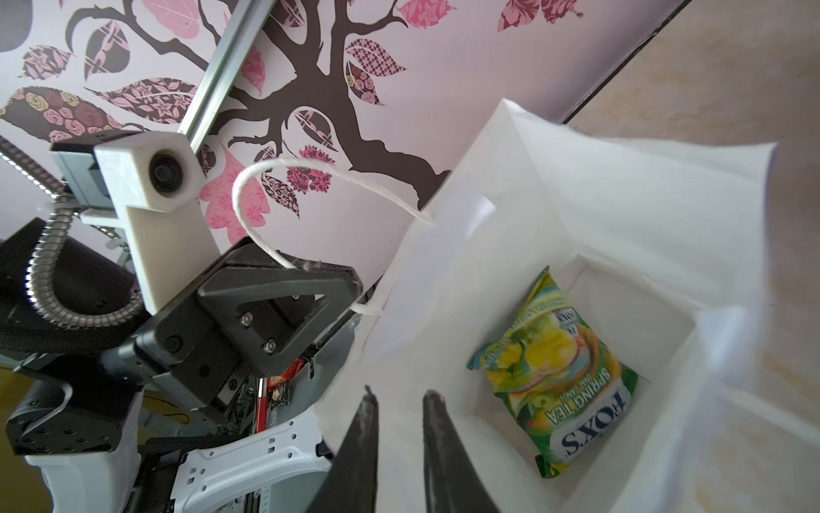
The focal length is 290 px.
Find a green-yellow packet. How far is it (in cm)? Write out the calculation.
Pixel: (559, 380)
Edge pixels: (508, 409), (595, 335)
Apparent size = √((595 - 508)² + (409 - 335)²) = 114 px
Real size ≈ 10.6 cm
Depth = focal length × real size / apparent size = 290 × 10.6 / 114 = 27.0 cm
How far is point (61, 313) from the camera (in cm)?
15.9
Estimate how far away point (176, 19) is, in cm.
35.4
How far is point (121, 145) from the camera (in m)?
0.127
